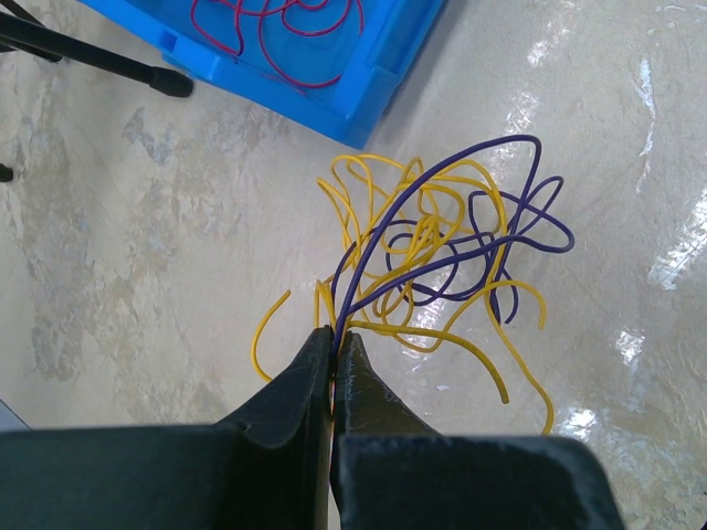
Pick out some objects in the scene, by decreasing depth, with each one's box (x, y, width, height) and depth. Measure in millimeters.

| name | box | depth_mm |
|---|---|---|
| black tripod | [0, 0, 193, 182] | 314 |
| blue plastic bin | [82, 0, 361, 149] | 209 |

